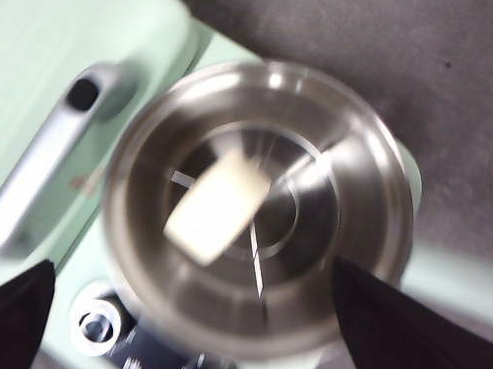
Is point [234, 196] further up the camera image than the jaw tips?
Yes.
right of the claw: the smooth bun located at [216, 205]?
Yes.
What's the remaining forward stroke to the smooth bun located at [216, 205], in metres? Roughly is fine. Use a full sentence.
The smooth bun located at [216, 205] lies ahead of the gripper tips, along the gripper axis, by 0.10 metres.
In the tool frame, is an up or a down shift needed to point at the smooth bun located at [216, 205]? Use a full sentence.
In gripper coordinates, the vertical direction toward the smooth bun located at [216, 205] is down.
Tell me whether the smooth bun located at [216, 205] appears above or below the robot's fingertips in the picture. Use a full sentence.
The smooth bun located at [216, 205] appears above the robot's fingertips in the picture.
